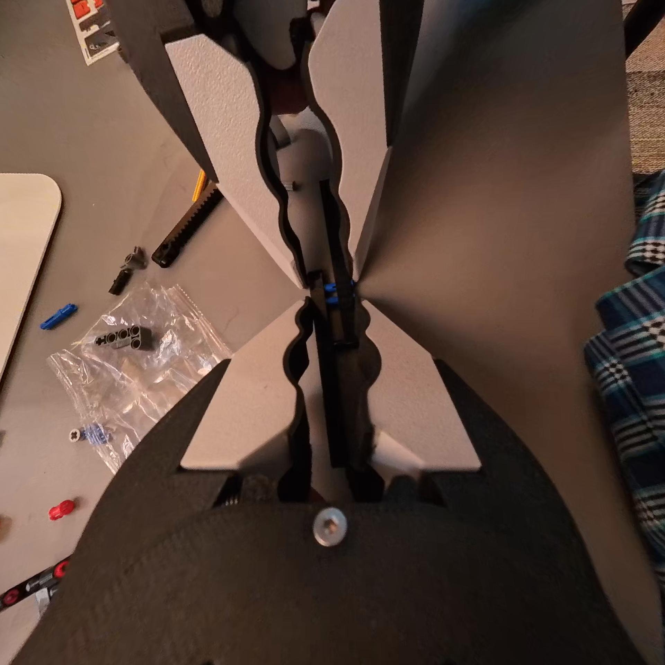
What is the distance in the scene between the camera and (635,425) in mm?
97

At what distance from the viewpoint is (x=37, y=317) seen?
18.6 cm

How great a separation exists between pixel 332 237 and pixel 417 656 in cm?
16.1

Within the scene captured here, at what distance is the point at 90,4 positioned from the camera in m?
0.242

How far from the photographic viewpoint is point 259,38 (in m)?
0.103

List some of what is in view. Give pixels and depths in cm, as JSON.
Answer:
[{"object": "long black beam", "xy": [325, 378], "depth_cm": 14.6}, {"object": "black gear rack", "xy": [187, 230], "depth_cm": 17.5}]

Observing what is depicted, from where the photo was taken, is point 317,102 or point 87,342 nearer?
point 317,102

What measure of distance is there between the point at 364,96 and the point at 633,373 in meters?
0.130

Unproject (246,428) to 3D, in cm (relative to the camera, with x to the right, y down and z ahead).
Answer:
(-2.2, 2.4, 7.1)

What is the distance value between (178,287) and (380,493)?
0.529 ft

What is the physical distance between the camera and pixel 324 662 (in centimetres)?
3.6

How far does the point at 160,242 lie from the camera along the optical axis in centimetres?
18.3

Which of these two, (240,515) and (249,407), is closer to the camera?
(240,515)

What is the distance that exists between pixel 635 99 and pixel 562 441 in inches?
52.74

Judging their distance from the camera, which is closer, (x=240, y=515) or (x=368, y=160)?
(x=240, y=515)

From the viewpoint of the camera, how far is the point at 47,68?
0.771 feet

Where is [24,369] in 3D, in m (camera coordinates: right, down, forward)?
(-0.198, 0.024, 0.179)

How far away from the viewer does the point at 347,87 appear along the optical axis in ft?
0.315
